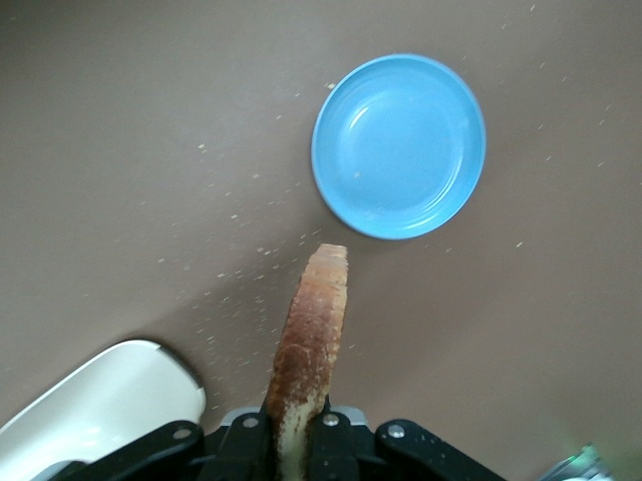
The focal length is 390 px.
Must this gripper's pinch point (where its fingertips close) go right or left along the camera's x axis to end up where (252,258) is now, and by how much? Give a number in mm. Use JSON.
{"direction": "left", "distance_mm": 74}

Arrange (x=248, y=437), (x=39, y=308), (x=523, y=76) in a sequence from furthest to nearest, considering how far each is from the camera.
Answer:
(x=523, y=76)
(x=39, y=308)
(x=248, y=437)

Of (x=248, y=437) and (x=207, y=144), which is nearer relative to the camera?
(x=248, y=437)

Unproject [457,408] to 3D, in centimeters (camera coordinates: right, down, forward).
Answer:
(18.9, 23.2, 54.7)

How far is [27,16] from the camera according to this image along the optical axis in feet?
1.197

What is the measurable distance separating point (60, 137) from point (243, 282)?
23.9 cm

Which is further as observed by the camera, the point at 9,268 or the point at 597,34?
the point at 597,34

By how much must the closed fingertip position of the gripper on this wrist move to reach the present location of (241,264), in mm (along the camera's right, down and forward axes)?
(-86, -40, 286)

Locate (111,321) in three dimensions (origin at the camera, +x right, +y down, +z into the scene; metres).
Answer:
(-0.242, 0.087, 0.439)

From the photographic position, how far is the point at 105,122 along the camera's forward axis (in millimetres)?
395

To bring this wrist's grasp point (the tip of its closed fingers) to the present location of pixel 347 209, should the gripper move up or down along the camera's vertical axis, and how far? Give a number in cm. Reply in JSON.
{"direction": "up", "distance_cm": 10.2}

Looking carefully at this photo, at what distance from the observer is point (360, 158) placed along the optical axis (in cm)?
44.0

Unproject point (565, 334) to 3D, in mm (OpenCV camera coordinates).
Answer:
(344, 128, 551)

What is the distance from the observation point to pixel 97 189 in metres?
0.407

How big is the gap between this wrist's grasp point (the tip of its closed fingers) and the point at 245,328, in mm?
318

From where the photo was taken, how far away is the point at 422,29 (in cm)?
42.9

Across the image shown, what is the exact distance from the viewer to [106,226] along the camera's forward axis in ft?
1.366

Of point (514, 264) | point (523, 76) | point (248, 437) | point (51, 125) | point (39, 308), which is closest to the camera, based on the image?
point (248, 437)

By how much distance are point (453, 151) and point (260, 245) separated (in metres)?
0.250

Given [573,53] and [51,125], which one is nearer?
[51,125]

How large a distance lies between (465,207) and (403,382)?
245 mm

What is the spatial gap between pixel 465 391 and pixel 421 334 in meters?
0.117

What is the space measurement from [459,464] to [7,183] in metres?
0.478

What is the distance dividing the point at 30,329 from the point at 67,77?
0.893 ft

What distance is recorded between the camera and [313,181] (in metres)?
0.444

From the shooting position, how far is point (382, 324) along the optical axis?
19.63 inches

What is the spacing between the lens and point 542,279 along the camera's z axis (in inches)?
20.65
